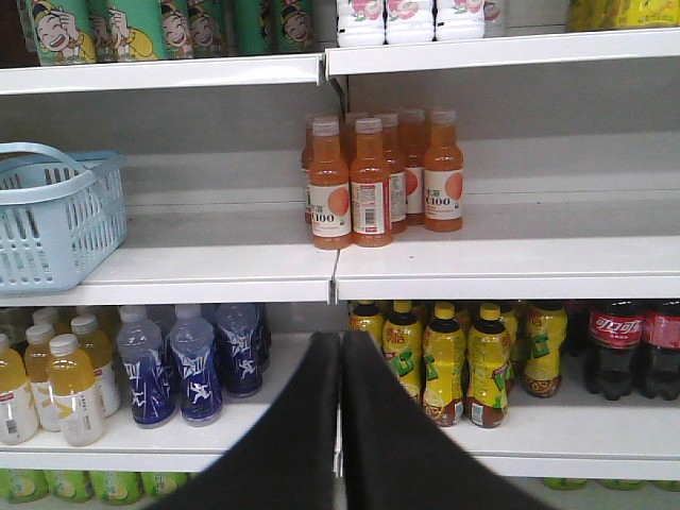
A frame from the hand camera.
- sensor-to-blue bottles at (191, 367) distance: 87.3 cm
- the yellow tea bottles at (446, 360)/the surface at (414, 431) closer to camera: The surface at (414, 431)
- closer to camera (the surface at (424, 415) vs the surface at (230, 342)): The surface at (424, 415)
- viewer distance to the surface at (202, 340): 86.8 cm
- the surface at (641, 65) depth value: 92.0 cm
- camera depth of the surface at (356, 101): 99.6 cm
